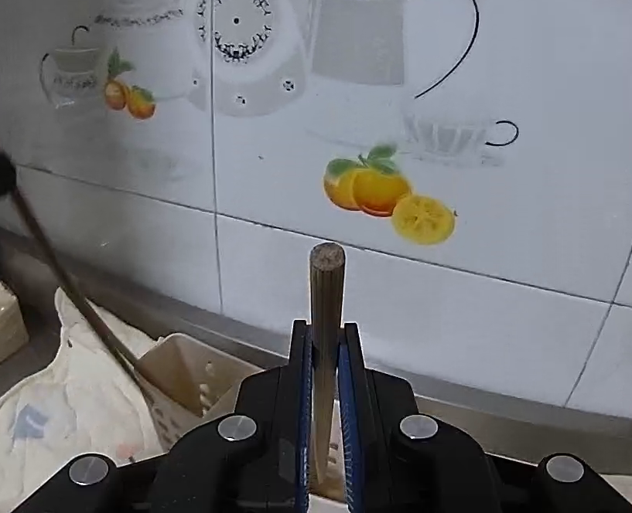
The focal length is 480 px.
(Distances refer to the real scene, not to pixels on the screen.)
Straight-line distance, pixel <268, 238> to pixel <543, 386>: 26.6 centimeters.
The camera sees pixel <71, 218> at a depth of 50.1 centimeters.
Pixel <543, 386> lies at roughly 35.8 centimeters from the camera.
Out of pixel <578, 204> and pixel <410, 447>, the one further from the camera is pixel <578, 204>.
The distance from the camera to pixel <61, 77> is 41.1 centimeters.
Relative to the camera, pixel <184, 22> sits at a depth of 33.3 centimeters.
The distance between the lens and pixel <268, 238> is 39.7 centimeters.
